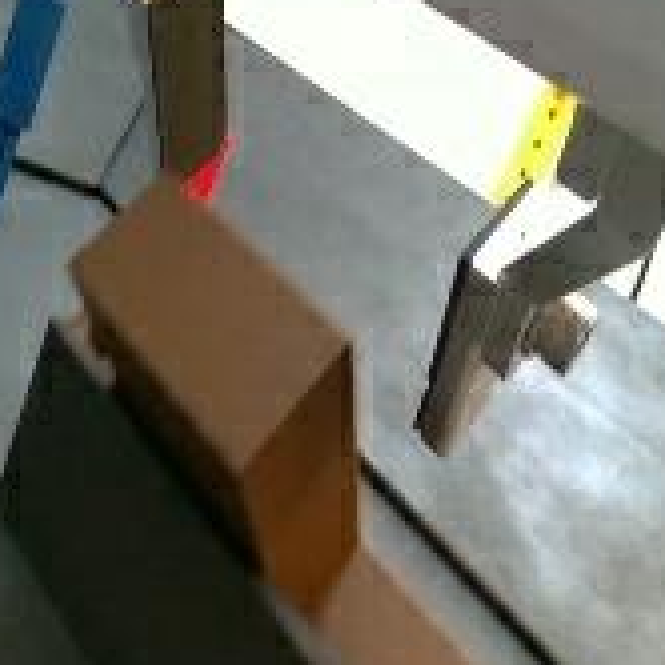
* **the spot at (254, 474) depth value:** 0.115 m.
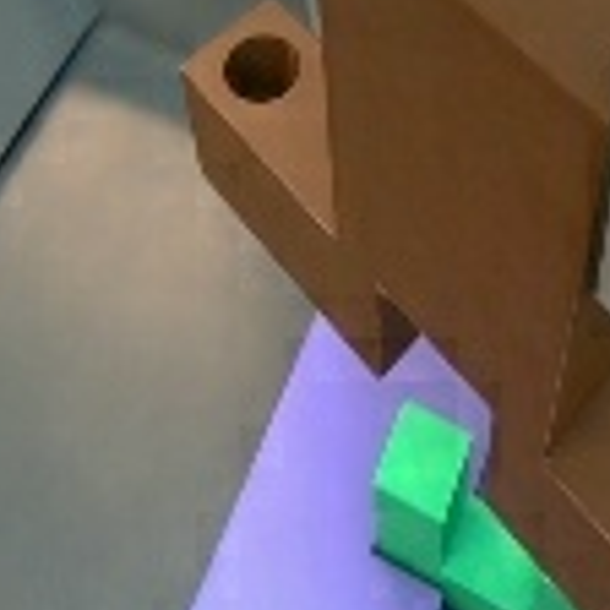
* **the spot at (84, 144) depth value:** 0.552 m.
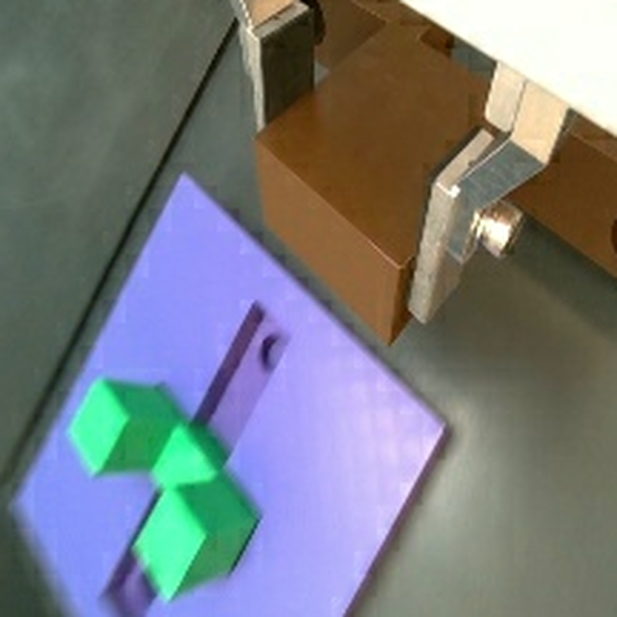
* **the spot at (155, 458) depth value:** 0.293 m.
